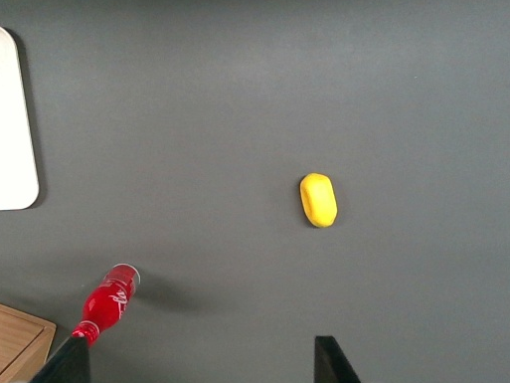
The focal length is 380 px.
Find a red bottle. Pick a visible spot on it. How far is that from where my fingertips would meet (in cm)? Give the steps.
Where the fingertips would meet: at (197, 344), depth: about 15.5 cm
Red bottle: at (104, 306), depth: about 49.3 cm
Forward = object depth - fingertip depth = 49.3 - 15.5 = 33.8 cm
Right of the fingertips: about -14.1 cm
Down from the fingertips: about 6.9 cm
Total distance = sqrt(forward^2 + right^2 + down^2) = sqrt(33.8^2 + (-14.1)^2 + 6.9^2) = 37.3 cm
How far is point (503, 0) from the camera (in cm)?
53.3
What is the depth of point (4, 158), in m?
0.582
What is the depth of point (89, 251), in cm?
61.6
